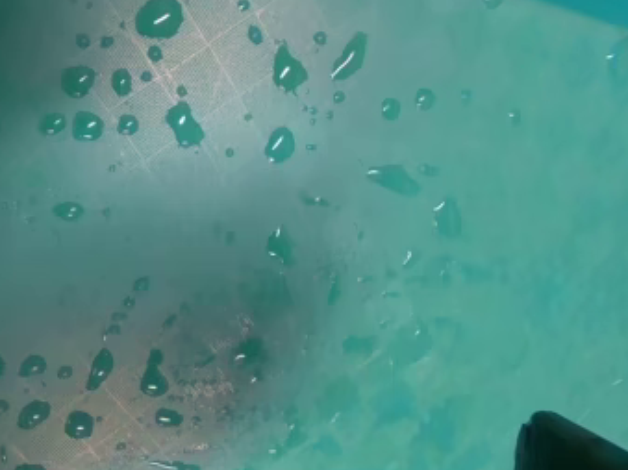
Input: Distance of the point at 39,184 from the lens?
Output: 12.0 cm
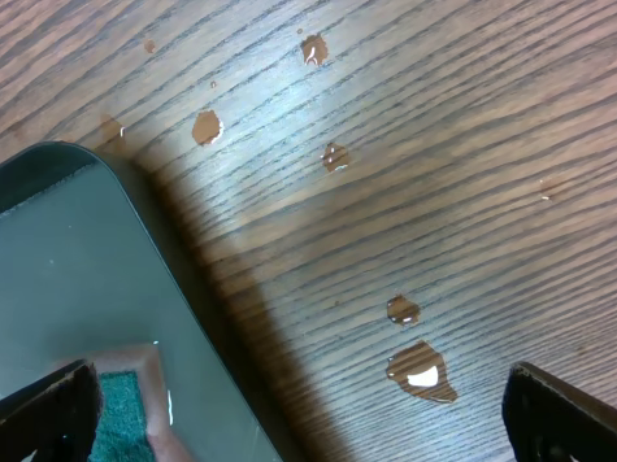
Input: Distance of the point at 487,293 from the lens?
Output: 19.8 cm
